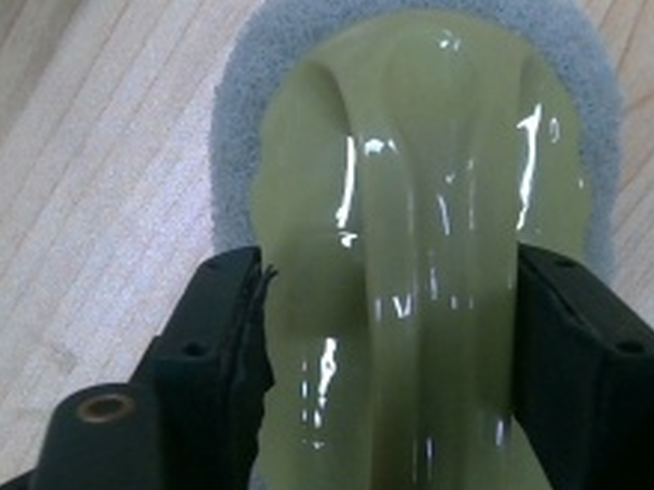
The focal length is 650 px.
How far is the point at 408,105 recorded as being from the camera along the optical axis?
88 millimetres

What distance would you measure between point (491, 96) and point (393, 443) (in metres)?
0.050

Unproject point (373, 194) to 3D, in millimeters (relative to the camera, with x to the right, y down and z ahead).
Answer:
(6, -7, 86)

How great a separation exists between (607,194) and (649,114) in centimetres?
2.2

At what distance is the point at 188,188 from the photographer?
0.148 m

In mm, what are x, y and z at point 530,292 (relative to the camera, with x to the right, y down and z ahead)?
(28, 7, 88)

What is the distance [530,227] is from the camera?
99 millimetres

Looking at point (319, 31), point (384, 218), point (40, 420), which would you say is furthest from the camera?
point (40, 420)

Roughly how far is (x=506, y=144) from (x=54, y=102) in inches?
4.17

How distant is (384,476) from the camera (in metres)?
0.088

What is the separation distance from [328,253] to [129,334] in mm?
76

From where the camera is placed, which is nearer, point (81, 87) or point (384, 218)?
point (384, 218)

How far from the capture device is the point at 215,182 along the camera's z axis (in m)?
0.142

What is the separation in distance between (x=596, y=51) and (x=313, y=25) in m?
0.056

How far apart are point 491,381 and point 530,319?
0.034 feet

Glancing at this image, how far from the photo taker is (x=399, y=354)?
0.284ft

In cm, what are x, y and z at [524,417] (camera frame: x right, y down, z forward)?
(2.7, 2.4, 8.9)

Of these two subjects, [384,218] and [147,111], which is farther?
[147,111]

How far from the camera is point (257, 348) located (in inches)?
3.44

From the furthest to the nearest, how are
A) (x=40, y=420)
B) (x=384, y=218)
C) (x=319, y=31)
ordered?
1. (x=40, y=420)
2. (x=319, y=31)
3. (x=384, y=218)

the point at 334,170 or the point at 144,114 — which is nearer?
the point at 334,170

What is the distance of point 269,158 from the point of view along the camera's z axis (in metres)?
0.100

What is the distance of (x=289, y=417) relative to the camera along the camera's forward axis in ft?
0.321
